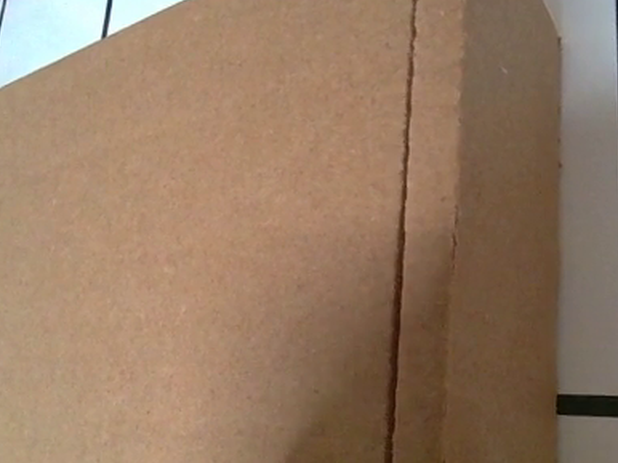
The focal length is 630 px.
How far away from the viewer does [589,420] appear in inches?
4.44

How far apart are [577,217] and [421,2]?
5.3 cm

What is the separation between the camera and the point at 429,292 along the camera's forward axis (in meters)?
0.09

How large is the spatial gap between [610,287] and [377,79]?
0.06 metres

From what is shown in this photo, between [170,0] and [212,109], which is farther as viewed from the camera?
[170,0]

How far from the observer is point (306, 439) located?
98mm

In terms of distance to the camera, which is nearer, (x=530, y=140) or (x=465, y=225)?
(x=465, y=225)

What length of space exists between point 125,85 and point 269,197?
0.204 feet

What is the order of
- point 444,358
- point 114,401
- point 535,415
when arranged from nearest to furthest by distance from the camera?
point 444,358 < point 535,415 < point 114,401

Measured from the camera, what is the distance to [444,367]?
0.285 feet

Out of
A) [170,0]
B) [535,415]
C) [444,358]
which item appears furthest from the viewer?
[170,0]

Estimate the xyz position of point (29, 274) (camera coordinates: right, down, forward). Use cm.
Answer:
(-7.0, 1.1, 16.3)

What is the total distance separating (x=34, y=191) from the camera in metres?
0.17

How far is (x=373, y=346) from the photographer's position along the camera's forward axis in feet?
0.31

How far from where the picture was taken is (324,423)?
0.317ft

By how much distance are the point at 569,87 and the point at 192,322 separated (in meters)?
0.09

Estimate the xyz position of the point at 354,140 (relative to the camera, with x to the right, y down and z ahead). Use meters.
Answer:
(0.008, -0.015, 0.109)

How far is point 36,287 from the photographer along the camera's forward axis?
160 millimetres

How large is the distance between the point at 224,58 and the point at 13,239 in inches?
3.14

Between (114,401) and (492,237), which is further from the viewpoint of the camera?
(114,401)

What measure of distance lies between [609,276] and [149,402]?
0.305 ft

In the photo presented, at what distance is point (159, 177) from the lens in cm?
14.1

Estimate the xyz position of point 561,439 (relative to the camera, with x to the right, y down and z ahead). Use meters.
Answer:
(0.049, 0.040, 0.115)
